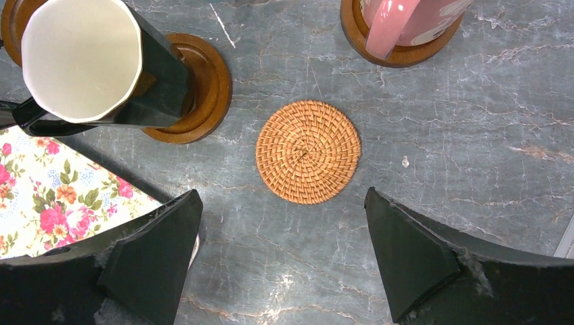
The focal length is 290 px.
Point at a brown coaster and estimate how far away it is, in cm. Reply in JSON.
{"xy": [407, 55], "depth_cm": 26.4}
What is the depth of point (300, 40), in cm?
28.7
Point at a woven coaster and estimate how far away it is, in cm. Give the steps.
Location: (307, 148)
Opposite edges: (286, 199), (328, 105)
Apparent span = √((328 - 286)² + (199 - 105)²) = 103 px
Physical span ≈ 9.8 cm
Depth = focal length · physical span / apparent span = 290 · 9.8 / 103 = 27.6 cm
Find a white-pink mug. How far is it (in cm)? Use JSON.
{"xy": [425, 15], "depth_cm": 20.0}
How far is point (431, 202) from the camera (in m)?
0.271
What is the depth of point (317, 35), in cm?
28.5
